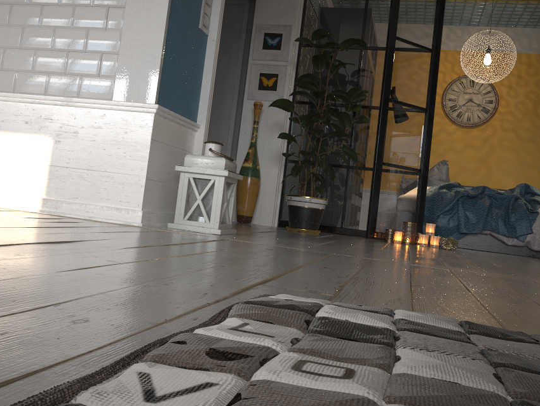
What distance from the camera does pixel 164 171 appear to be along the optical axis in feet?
9.61

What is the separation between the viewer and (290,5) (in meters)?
5.31

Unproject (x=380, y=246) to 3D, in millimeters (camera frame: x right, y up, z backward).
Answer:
(735, -286, -3754)

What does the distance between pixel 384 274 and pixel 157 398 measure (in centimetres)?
143

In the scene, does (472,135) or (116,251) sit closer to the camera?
(116,251)

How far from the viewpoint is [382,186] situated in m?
4.83

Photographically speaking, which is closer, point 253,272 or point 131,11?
point 253,272

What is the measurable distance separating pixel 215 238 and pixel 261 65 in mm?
3240

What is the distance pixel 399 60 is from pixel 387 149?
79cm

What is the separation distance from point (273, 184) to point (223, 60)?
1.53 m

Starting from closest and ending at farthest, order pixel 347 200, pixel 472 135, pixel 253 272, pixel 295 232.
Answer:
1. pixel 253 272
2. pixel 295 232
3. pixel 347 200
4. pixel 472 135

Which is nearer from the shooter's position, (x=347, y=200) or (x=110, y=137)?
(x=110, y=137)

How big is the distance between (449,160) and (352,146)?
9.41 ft

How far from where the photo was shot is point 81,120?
282cm

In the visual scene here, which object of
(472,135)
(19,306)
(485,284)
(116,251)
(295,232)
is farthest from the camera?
(472,135)

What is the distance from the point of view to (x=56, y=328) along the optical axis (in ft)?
2.11

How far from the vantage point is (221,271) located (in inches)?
51.8

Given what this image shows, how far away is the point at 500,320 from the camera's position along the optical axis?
109cm

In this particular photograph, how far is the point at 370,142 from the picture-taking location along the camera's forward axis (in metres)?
5.24

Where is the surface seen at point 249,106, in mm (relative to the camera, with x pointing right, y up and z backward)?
(-193, 929, -5374)

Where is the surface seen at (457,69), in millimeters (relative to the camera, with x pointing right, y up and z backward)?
(2570, 1828, -7632)

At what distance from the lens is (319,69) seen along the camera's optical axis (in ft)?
15.7

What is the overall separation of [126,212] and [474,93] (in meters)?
6.11
